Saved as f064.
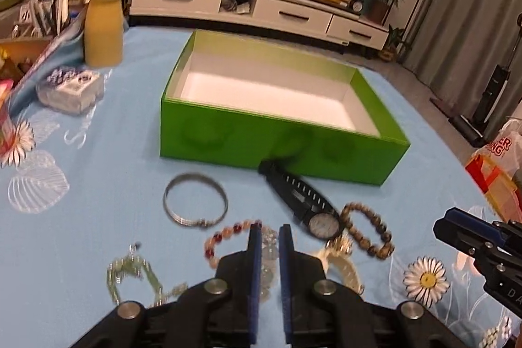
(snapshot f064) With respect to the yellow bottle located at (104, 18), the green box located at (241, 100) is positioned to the right in the frame.
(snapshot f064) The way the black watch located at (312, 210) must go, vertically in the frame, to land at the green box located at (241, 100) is up.
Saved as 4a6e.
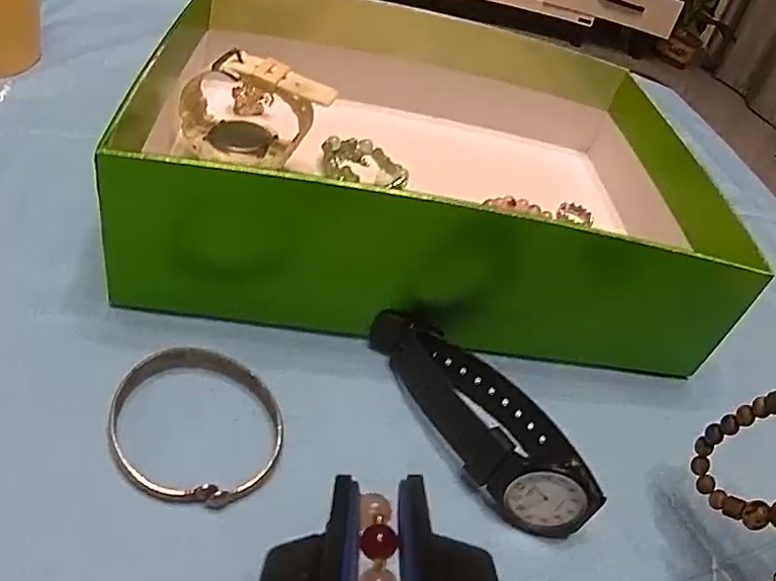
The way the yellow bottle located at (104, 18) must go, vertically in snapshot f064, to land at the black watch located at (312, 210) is down.
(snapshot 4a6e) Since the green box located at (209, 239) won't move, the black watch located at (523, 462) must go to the left in the image to meet it.
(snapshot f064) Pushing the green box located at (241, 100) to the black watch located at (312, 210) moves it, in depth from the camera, closer
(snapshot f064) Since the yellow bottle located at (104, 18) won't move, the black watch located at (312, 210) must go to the left in the image to meet it.
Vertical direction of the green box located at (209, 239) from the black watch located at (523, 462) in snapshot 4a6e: up
